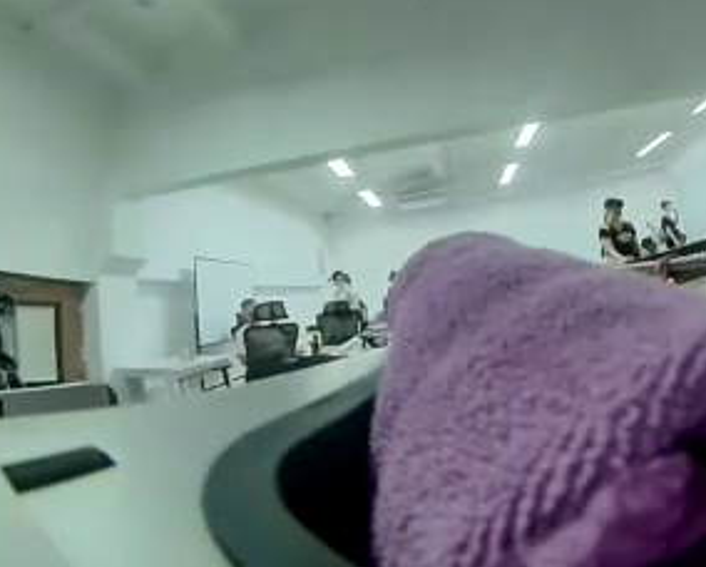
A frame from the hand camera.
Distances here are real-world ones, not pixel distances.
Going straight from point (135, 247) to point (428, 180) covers 3.78 meters.
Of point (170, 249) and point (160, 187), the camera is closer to point (160, 187).
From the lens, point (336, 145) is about 2.67 meters away.
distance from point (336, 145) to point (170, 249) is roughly 2.38 meters
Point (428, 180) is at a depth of 5.23 meters.
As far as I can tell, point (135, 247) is 3.39 meters from the camera.
